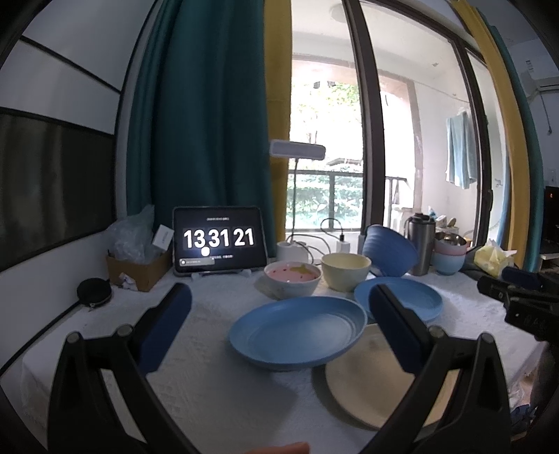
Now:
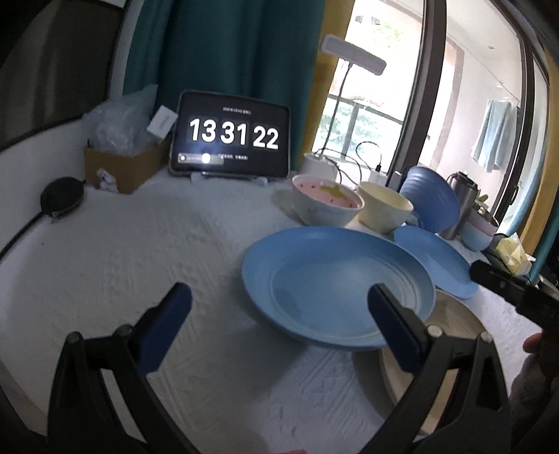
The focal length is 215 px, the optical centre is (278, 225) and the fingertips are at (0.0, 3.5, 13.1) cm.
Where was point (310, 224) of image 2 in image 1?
[282, 298]
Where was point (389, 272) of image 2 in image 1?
[341, 320]
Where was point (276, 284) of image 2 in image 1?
[254, 340]
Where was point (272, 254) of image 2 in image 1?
[251, 323]
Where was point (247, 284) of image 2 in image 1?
[233, 343]
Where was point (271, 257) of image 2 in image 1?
[250, 325]
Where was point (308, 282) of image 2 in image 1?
[277, 338]
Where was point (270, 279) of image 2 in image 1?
[250, 337]
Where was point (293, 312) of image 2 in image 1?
[266, 355]
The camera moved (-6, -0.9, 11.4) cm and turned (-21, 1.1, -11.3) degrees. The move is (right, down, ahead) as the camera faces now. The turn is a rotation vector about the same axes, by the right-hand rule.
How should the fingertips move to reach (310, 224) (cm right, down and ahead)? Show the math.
In image 1: (282, 298)
Lens distortion: small
Corrected for the turn = (282, 298) rotated by (21, -1.1, 11.3) degrees = (272, 216)
Parallax in x = 272 - 310 = -38 px
Pixels from centre = 272 - 278 = -6 px
Depth = (focal length * move right - pixels from centre * move ahead) / parallax = (215 * (-6) - (-6) * 11.4) / (-38) = (-1290 - (-68.4)) / (-38) = -1221.6 / (-38) = 32.1 cm
Right of the camera = (x - centre x) * depth / focal length = (310 - 278) * 32.1 / 215 = 4.8 cm
Down from the camera = (y - centre y) * depth / focal length = (224 - 225) * 32.1 / 215 = -0.1 cm
Offset = (right, down, depth) - fingertips = (4.8, -0.1, 32.1) - (0.0, 3.5, 13.1) = (4.8, -3.6, 19.0) cm
If I closed now, would that point be between the fingertips? no
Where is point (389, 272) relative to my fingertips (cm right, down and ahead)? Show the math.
In image 1: (341, 320)
Lens distortion: too large to triangulate
Depth by eye ~ 21.8 cm
Right of the camera ~ 12.8 cm
Down from the camera ~ 5.4 cm
Offset = (right, down, depth) - fingertips = (12.8, 5.4, 21.8) - (0.0, 3.5, 13.1) = (12.8, 1.9, 8.7) cm
If I closed now, would that point be between the fingertips? no
